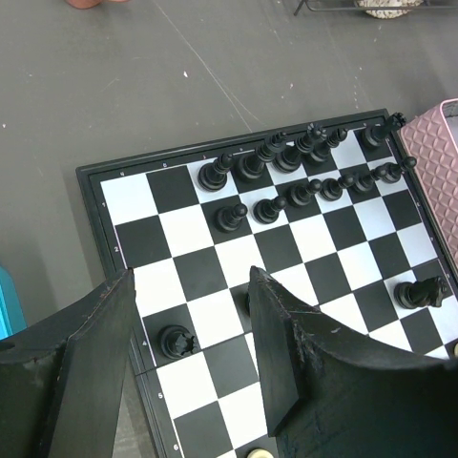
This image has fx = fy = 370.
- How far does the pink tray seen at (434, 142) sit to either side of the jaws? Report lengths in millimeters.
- right 246 mm
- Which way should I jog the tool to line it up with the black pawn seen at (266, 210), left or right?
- right
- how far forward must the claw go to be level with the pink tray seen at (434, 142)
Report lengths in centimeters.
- roughly 22.9 cm
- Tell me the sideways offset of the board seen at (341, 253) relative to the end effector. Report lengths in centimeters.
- right 13.1 cm
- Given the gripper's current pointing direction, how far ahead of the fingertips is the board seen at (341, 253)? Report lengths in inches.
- roughly 4.4 in
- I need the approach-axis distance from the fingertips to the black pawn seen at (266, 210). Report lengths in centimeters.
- roughly 12.6 cm
